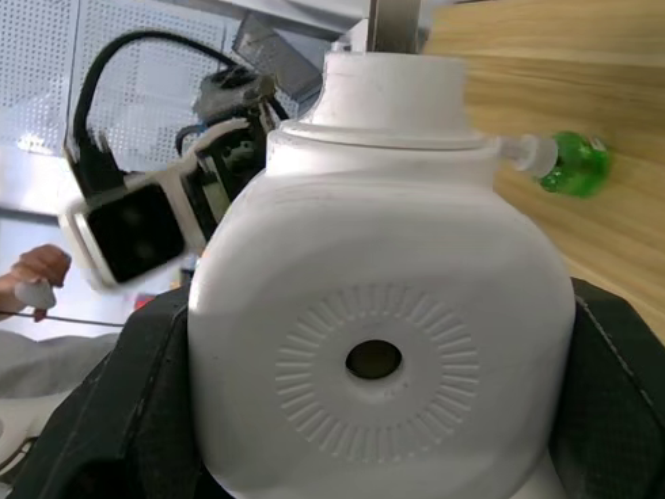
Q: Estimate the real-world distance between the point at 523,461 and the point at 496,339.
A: about 2.2 cm
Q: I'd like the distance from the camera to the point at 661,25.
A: about 34.8 cm
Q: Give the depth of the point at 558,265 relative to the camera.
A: about 7.6 cm
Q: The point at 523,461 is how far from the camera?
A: about 8.2 cm
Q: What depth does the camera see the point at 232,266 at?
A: about 7.2 cm
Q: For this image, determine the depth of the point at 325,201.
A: about 7.1 cm
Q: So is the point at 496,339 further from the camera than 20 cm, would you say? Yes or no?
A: no
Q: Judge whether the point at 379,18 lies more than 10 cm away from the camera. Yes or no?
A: no
